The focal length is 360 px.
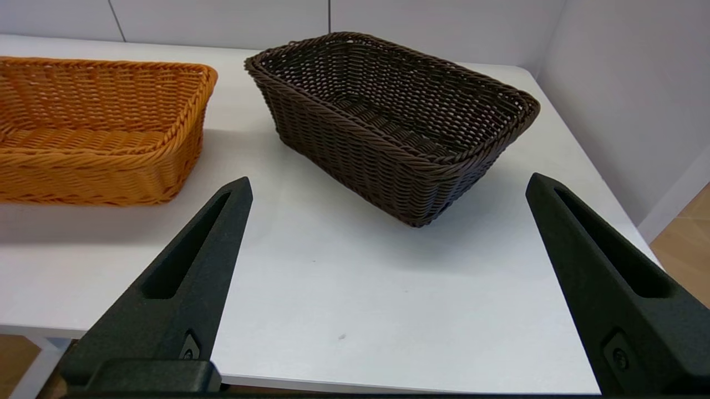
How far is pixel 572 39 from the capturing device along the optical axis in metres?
0.574

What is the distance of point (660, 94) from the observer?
404mm

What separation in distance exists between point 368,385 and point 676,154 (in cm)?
40.2

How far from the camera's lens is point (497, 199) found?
1.299 feet

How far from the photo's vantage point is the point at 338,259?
329 mm

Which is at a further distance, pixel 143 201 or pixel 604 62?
pixel 604 62

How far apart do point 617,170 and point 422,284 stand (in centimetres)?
33.7

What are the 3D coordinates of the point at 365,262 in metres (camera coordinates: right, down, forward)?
(0.009, 0.056, 0.327)

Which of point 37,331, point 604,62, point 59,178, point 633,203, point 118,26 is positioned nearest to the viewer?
point 37,331

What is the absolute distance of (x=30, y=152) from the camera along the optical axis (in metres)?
0.302

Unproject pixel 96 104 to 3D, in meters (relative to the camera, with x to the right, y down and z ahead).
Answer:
(-0.323, -0.121, 0.442)

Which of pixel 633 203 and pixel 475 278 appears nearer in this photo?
pixel 475 278

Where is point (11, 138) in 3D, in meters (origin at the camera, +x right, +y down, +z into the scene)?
(-0.422, -0.077, 0.438)

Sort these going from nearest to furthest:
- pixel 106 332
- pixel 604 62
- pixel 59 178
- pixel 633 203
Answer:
pixel 106 332 → pixel 59 178 → pixel 633 203 → pixel 604 62

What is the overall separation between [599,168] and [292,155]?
41.6cm

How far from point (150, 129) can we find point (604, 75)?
2.034 feet

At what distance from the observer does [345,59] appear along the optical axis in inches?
19.65

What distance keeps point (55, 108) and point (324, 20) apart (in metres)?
0.426

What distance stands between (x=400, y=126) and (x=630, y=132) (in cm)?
28.6

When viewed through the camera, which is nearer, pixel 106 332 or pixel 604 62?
pixel 106 332

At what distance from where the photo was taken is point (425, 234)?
35.5cm

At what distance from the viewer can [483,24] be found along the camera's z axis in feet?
2.038

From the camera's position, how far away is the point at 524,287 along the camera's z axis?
0.312 meters
